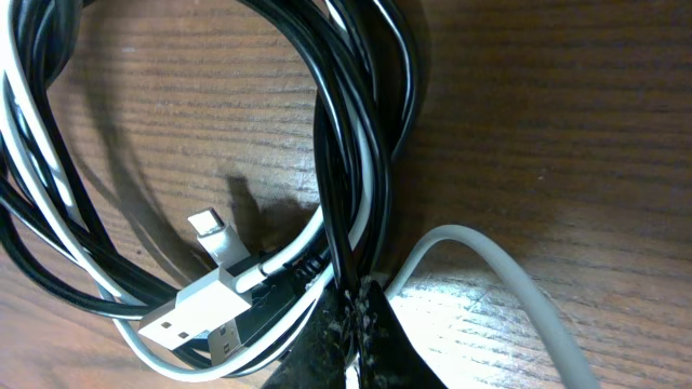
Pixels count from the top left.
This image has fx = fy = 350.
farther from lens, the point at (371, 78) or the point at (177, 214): The point at (177, 214).
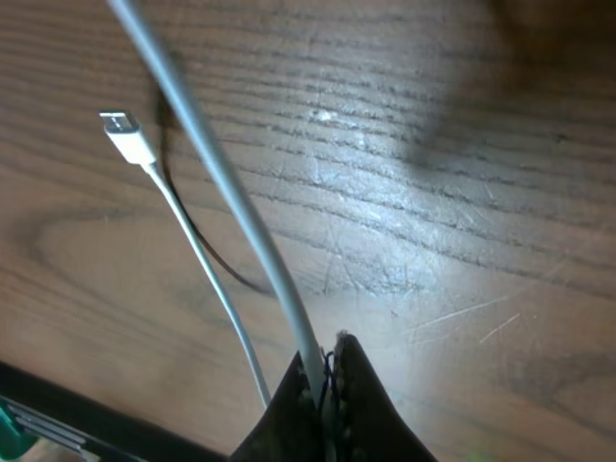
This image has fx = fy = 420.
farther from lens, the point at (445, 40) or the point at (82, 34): The point at (82, 34).
